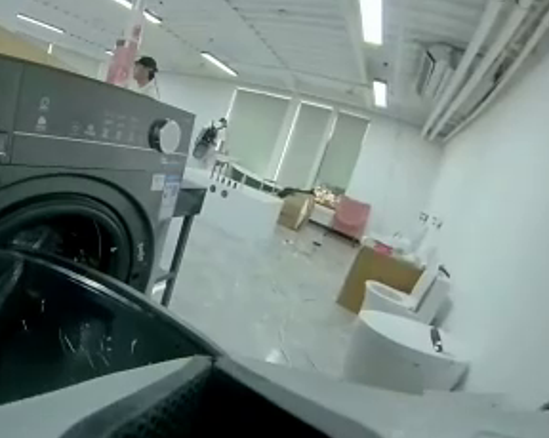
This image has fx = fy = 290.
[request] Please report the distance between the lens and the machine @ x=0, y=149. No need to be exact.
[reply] about 24 cm
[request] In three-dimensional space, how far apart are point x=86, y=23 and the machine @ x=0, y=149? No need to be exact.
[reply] about 567 cm
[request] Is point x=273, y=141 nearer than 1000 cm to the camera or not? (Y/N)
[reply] Y
